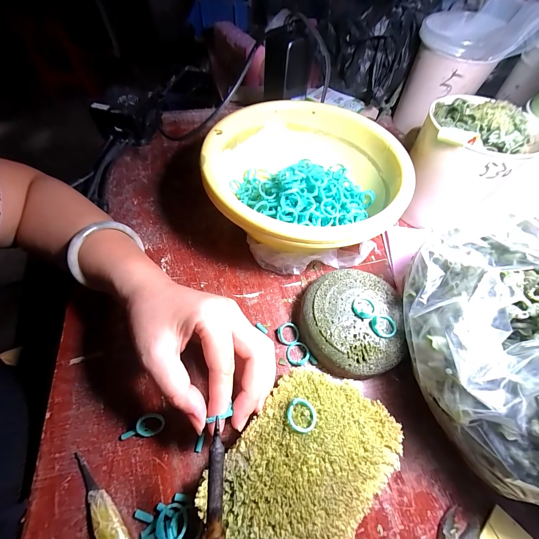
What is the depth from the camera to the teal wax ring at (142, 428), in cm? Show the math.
Opposite edges: (120, 435), (162, 430)
True size across the view ≈ 3.5 cm
Size in pixels = sqrt((162 - 120)^2 + (435 - 430)^2) = 42 px
Focal length ≈ 250 px
Depth = focal length * true size / size in pixels = 250 * 3.5 / 42 = 20.8 cm
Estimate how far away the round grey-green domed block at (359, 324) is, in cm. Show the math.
Opposite edges: (352, 269), (353, 379)
True size across the view ≈ 11.0 cm
Size in pixels = sqrt((353 - 352)^2 + (379 - 269)^2) = 110 px
Depth = focal length * true size / size in pixels = 250 * 11.0 / 110 = 25.0 cm
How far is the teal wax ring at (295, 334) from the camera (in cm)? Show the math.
Opposite edges: (287, 322), (287, 345)
True size across the view ≈ 2.4 cm
Size in pixels = 345 - 322 = 23 px
Depth = focal length * true size / size in pixels = 250 * 2.4 / 23 = 26.1 cm
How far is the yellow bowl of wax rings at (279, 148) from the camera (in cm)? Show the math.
Opposite edges: (201, 176), (415, 176)
True size across the view ≈ 26.6 cm
Size in pixels = 415 - 201 = 214 px
Depth = focal length * true size / size in pixels = 250 * 26.6 / 214 = 31.1 cm
